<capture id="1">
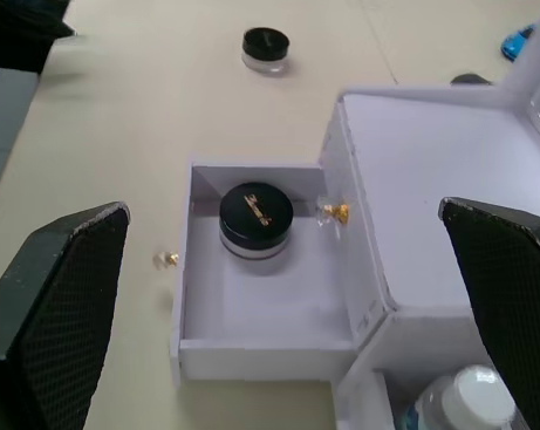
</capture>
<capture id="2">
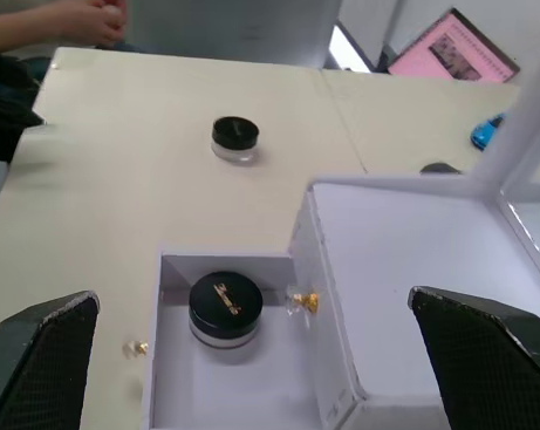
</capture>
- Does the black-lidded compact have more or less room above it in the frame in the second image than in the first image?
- more
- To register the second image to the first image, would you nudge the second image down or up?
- up
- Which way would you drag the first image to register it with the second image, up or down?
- down
